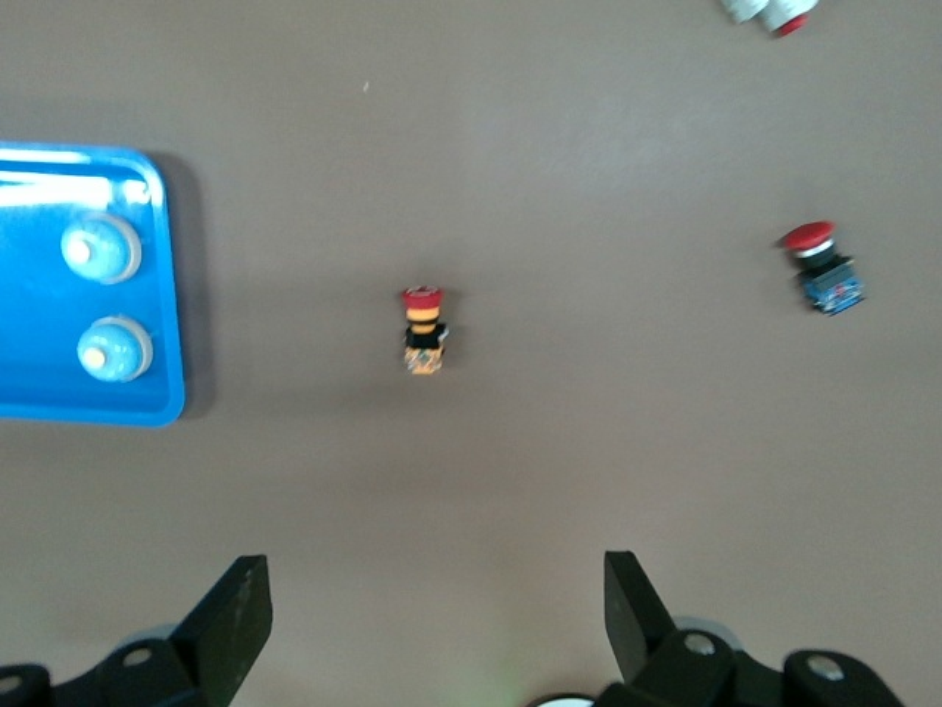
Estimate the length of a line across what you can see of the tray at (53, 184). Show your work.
Actual size ≈ 26.5 cm
Opposite edges: (92, 148), (92, 421)
Size in the image = 421 - 148 = 273 px
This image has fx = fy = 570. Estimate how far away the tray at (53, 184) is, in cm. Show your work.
Distance = focal length * actual size / size in the image = 570 * 26.5 / 273 = 55.3 cm
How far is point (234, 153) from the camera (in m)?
0.52
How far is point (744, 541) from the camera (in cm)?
59.5
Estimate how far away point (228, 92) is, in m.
0.51
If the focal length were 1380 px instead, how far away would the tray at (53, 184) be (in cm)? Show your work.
Distance = focal length * actual size / size in the image = 1380 * 26.5 / 273 = 134.0 cm
